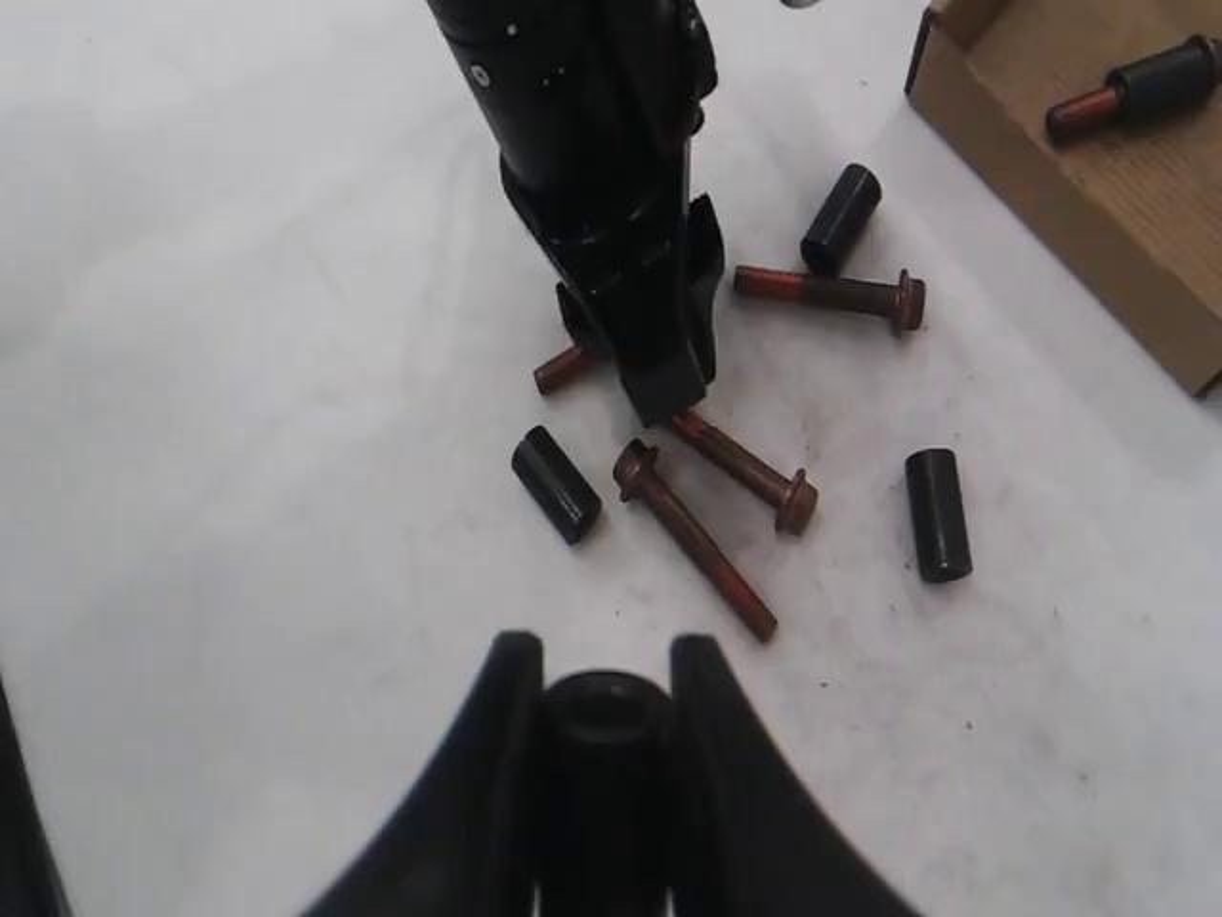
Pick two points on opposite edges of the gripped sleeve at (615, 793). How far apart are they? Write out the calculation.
Real size ≈ 1.4 cm
Endpoints: (541, 792), (671, 795)
Size in pixels = √((671 - 541)² + (795 - 792)²) = 130 px
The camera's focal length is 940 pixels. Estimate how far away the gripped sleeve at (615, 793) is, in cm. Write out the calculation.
Depth = focal length × real size / size in pixels = 940 × 1.4 / 130 = 10.1 cm
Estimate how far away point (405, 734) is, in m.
0.30
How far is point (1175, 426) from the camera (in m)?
0.29
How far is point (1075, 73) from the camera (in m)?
0.34
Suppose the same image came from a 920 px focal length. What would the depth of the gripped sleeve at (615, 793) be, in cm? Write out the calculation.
Depth = focal length × real size / size in pixels = 920 × 1.4 / 130 = 9.9 cm
